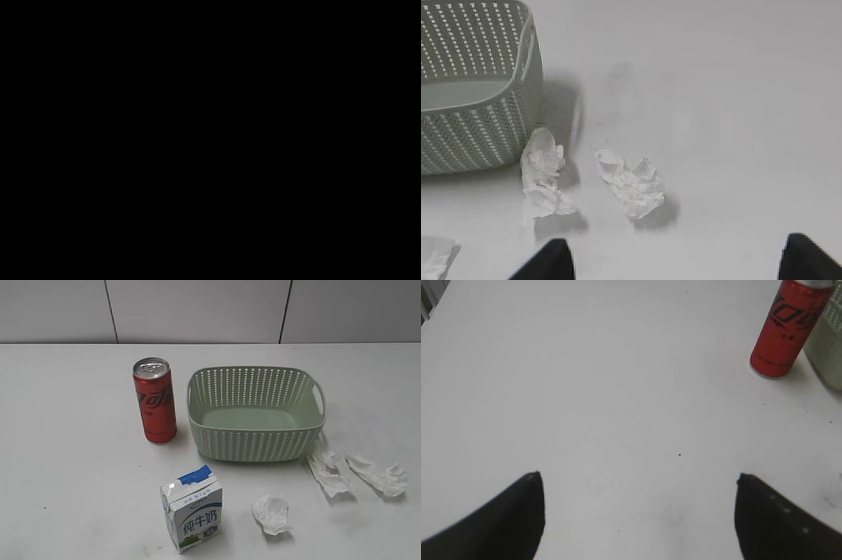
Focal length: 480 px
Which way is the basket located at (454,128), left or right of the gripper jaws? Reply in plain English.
left
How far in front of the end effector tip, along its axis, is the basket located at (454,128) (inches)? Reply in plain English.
Around 10.0 inches forward.
